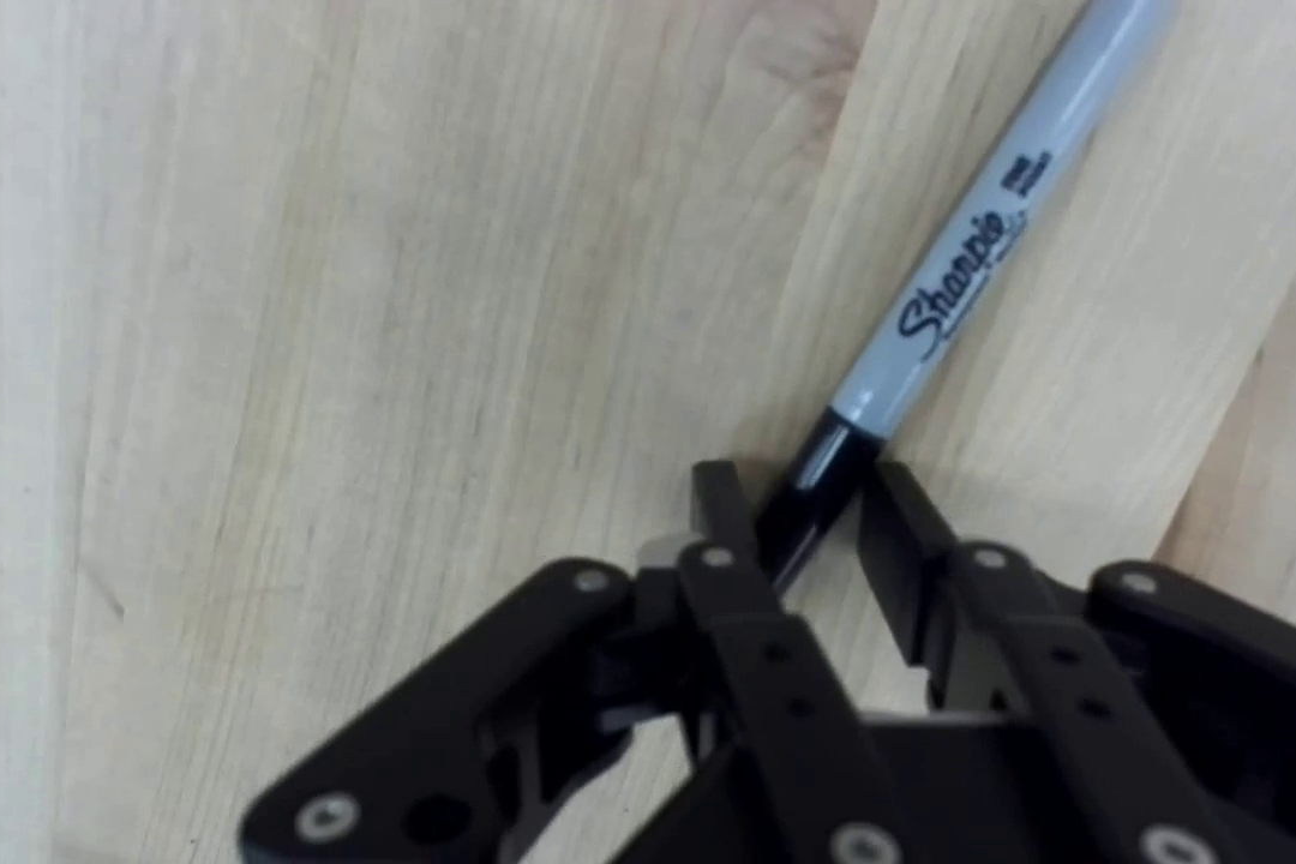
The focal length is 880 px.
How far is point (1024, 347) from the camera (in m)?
0.163
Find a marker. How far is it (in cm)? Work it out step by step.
Location: (942, 282)
Opposite edges: (920, 259), (979, 298)
Span in pixels = sqrt((979 - 920)**2 + (298 - 259)**2) = 71 px
Real span ~ 1.2 cm
Distance from the camera = focal length * real span / span in pixels = 880 * 1.2 / 71 = 14.9 cm
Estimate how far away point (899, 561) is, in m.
0.151
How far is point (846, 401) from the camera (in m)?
0.161
